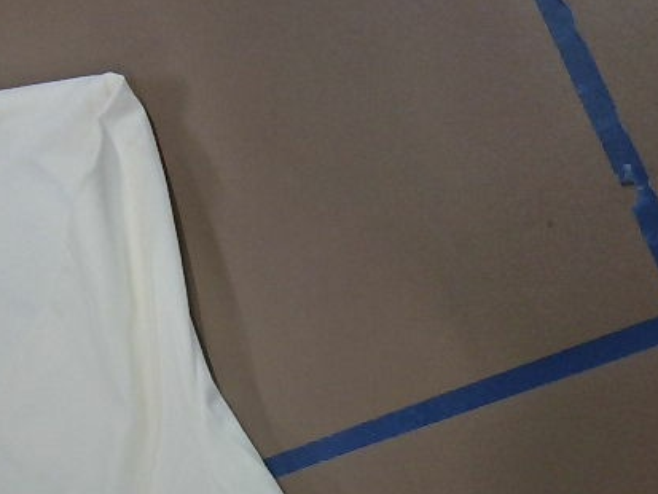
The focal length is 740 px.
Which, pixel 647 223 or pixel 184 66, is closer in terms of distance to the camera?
pixel 647 223

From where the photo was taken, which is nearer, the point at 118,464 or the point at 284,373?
the point at 284,373

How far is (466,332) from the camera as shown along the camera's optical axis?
0.987ft

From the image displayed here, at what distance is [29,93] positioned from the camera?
392 millimetres

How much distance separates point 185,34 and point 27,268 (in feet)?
0.494

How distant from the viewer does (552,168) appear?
0.289m

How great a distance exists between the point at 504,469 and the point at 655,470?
55 mm

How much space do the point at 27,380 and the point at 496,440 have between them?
0.809ft

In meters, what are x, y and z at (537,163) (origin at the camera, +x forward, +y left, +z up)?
(0.291, -0.082, 0.033)

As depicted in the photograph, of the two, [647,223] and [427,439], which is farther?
[427,439]

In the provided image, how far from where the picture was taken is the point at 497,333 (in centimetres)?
29.6

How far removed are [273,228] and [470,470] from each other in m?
0.135

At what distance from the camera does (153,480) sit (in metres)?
0.352

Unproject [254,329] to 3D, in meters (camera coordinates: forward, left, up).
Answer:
(0.340, 0.035, -0.038)

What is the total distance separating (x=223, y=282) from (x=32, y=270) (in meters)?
0.116

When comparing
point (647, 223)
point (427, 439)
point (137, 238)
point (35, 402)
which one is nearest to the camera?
point (647, 223)

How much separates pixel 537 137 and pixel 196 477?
0.700 ft

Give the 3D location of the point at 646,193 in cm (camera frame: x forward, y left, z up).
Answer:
(27.6, -11.8, 2.0)

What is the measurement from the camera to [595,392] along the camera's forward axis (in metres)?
0.281

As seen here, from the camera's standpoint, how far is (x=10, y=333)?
395 mm

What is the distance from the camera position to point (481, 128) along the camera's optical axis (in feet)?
0.985

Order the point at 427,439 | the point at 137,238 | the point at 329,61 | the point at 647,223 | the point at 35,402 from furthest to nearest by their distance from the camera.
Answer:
1. the point at 35,402
2. the point at 137,238
3. the point at 329,61
4. the point at 427,439
5. the point at 647,223

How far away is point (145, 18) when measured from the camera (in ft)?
1.205
